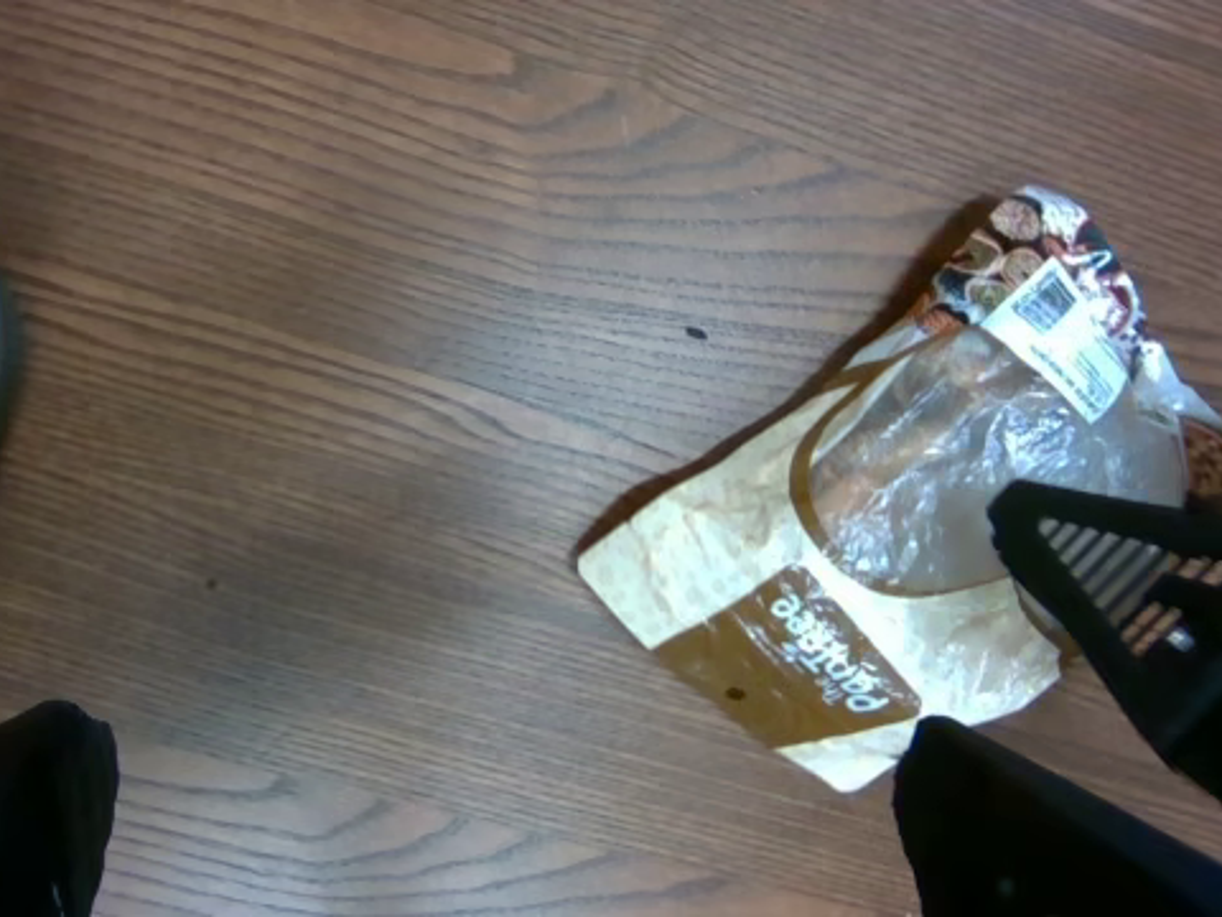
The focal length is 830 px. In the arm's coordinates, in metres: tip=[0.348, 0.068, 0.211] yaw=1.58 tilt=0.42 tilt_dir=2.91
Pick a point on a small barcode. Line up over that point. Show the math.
Small barcode: at (1042, 304)
Spot straight below the gripper: (437, 519)
Gap right in the picture ~ 0.209 m
Gap up in the picture ~ 0.080 m
Picture right, in the arm's axes = (cos(yaw), sin(yaw)) = (cos(1.58), sin(1.58)) = (-0.009, 1.000)
Picture up, in the arm's axes = (-sin(yaw), cos(yaw)) = (-1.000, -0.009)
Move = gap right * picture right + gap up * picture up = 0.209 * (-0.009, 1.000) + 0.080 * (-1.000, -0.009) = (-0.082, 0.208) m
Target = tip + move = (0.348, 0.068) + (-0.082, 0.208) = (0.266, 0.276) m
Distance to move = sqrt((-0.082)**2 + 0.208**2) = 0.224 m
Lined up before the move (within 0.02 m)? 0.224 >= 0.02, so no
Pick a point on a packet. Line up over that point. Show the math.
Packet: at (805, 576)
Spot straight below the gripper: (437, 519)
Gap right in the picture ~ 0.124 m
Gap up in the picture ~ -0.015 m
Picture right, in the arm's axes = (cos(yaw), sin(yaw)) = (cos(1.58), sin(1.58)) = (-0.009, 1.000)
Picture up, in the arm's axes = (-sin(yaw), cos(yaw)) = (-1.000, -0.009)
Move = gap right * picture right + gap up * picture up = 0.124 * (-0.009, 1.000) + (-0.015) * (-1.000, -0.009) = (0.014, 0.124) m
Target = tip + move = (0.348, 0.068) + (0.014, 0.124) = (0.362, 0.192) m
Distance to move = sqrt(0.014**2 + 0.124**2) = 0.125 m
Lined up before the move (within 0.02 m)? 0.125 >= 0.02, so no
